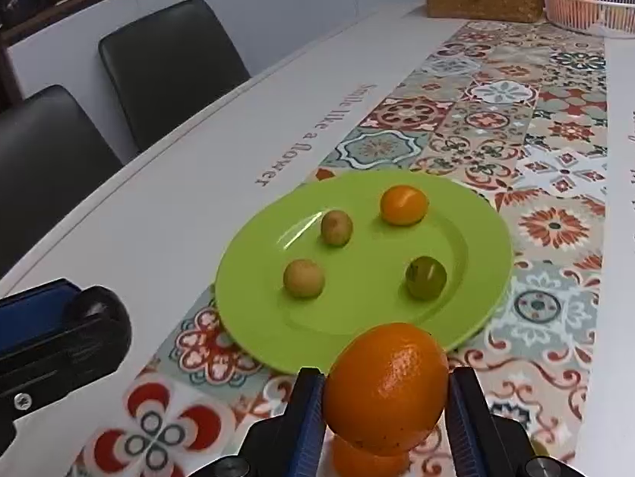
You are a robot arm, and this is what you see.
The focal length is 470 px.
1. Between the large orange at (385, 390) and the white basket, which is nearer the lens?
The large orange.
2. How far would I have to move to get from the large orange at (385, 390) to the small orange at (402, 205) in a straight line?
272 mm.
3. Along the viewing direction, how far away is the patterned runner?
537 mm.
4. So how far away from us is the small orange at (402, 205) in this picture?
367 mm.
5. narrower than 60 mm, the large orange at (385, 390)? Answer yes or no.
Yes.
